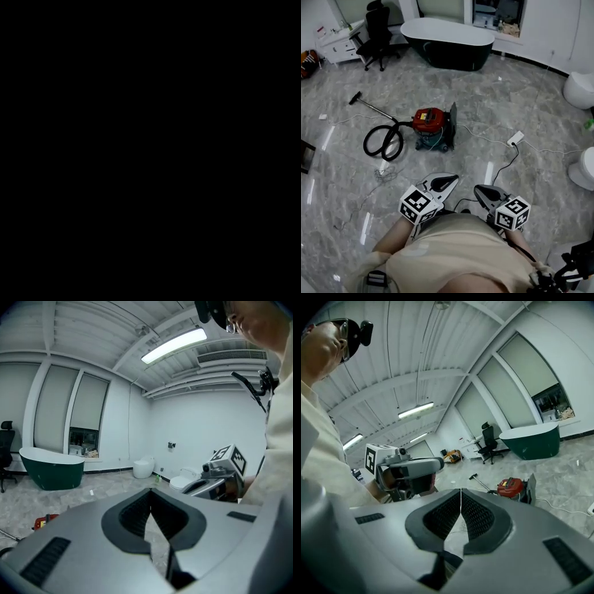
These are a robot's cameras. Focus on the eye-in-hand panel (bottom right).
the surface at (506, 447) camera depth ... 7.8 feet
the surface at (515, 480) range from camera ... 2.2 feet
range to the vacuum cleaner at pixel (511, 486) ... 2.1 feet
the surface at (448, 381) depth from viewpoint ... 8.0 feet
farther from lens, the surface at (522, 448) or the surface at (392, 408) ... The surface at (392, 408)
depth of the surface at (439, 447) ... 19.7 feet
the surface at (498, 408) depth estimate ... 6.9 feet
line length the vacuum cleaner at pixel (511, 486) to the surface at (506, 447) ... 7.1 feet
